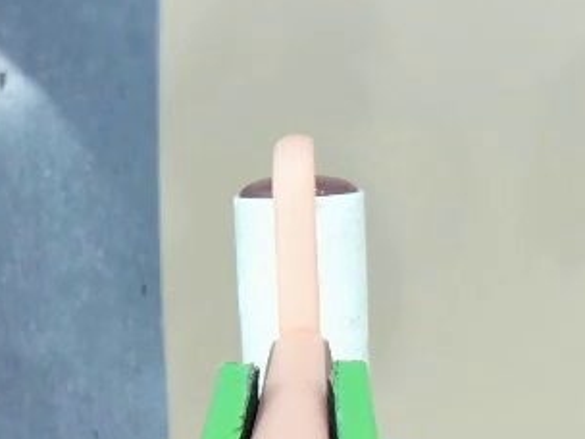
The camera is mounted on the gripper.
- the surface at column 405, row 322 depth: 17.3 inches.
- the surface at column 483, row 324 depth: 17.2 inches.
- the surface at column 187, row 285 depth: 17.5 inches.
- the surface at column 416, row 370 depth: 17.1 inches.
- the surface at column 251, row 122 depth: 17.9 inches.
- the surface at column 12, row 220 depth: 53.3 inches.
